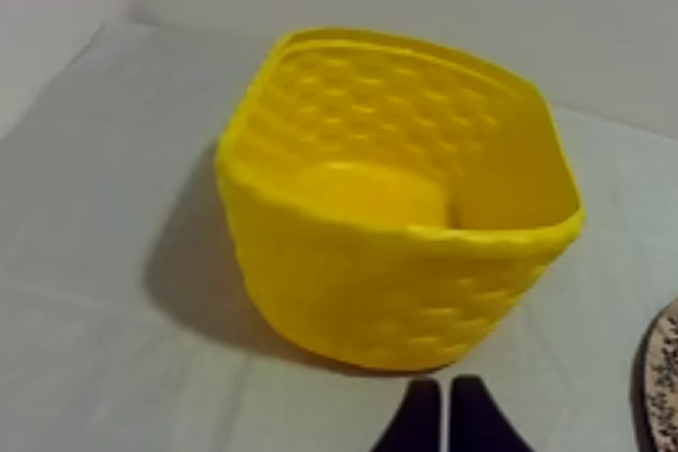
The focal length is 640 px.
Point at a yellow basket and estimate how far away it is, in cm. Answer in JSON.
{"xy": [402, 197], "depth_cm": 48.9}
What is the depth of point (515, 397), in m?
0.367
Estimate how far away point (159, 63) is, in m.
0.577
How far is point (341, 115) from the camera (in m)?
0.478
